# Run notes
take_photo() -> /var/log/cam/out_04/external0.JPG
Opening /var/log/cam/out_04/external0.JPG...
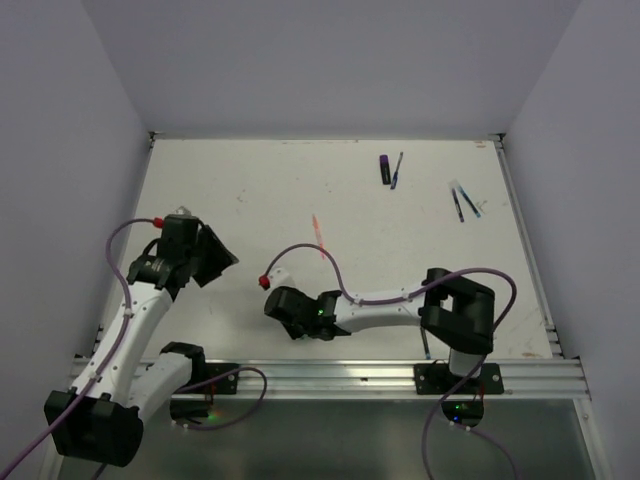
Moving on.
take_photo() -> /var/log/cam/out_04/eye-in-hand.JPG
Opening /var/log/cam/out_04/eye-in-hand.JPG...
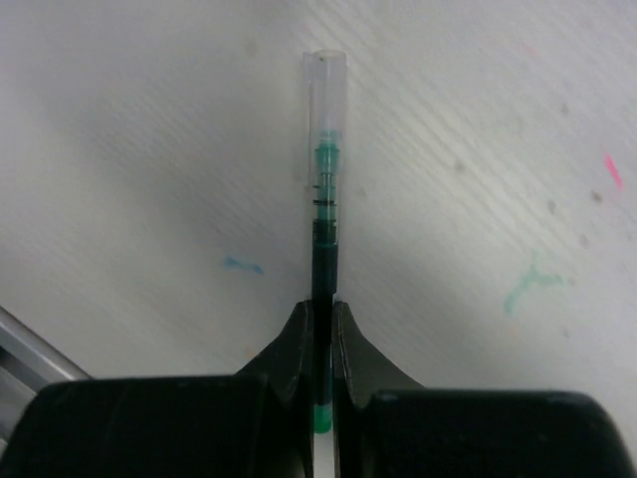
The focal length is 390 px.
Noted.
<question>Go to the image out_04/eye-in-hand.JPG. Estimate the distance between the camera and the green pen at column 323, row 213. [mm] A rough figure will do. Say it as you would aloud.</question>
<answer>one hundred forty-one millimetres</answer>
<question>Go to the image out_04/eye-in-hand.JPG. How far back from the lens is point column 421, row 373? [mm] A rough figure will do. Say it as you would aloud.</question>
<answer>one hundred fifty-six millimetres</answer>
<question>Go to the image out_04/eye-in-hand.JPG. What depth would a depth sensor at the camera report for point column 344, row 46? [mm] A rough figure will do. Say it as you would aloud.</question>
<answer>one hundred thirty-six millimetres</answer>
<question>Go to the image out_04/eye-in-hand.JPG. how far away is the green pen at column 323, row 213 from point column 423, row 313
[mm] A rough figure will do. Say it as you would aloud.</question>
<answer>fifty-five millimetres</answer>
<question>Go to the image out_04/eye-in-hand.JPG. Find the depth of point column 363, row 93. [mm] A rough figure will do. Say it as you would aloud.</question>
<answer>one hundred thirty-nine millimetres</answer>
